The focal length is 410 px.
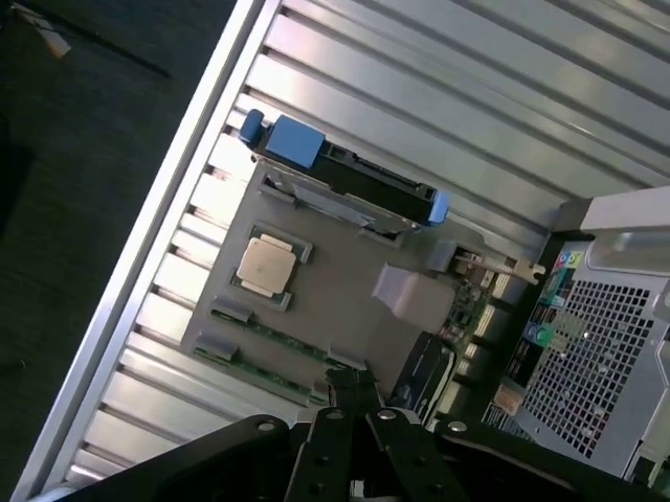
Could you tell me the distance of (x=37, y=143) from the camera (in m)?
1.20

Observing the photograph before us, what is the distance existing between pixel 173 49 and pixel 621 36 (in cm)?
118.0

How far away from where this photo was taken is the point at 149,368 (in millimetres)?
378

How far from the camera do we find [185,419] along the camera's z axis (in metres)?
0.38

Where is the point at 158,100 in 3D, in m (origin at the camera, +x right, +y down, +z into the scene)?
(-0.516, -0.456, 1.203)

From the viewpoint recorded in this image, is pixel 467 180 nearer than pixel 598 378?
No

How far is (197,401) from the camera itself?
380 mm

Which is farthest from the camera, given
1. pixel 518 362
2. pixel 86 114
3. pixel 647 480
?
pixel 86 114

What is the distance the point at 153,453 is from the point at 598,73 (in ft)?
1.79

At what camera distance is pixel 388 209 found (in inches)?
8.79

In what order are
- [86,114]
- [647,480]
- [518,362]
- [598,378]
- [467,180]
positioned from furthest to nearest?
[86,114] > [467,180] > [518,362] > [598,378] > [647,480]

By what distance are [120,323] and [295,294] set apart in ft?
0.54

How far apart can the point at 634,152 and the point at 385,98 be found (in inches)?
9.53

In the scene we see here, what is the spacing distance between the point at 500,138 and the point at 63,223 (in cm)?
125.9

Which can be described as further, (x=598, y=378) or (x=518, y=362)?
(x=518, y=362)

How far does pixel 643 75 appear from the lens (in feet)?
1.26

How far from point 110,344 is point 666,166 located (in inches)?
21.50

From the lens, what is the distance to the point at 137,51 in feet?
3.95

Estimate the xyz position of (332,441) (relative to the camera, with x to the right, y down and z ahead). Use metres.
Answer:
(0.000, 0.042, 0.092)

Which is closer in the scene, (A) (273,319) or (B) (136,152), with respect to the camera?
(A) (273,319)

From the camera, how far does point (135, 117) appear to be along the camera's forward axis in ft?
3.94

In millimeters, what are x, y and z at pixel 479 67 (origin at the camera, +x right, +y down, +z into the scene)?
(136, -176, 381)

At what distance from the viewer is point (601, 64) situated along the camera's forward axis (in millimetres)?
383
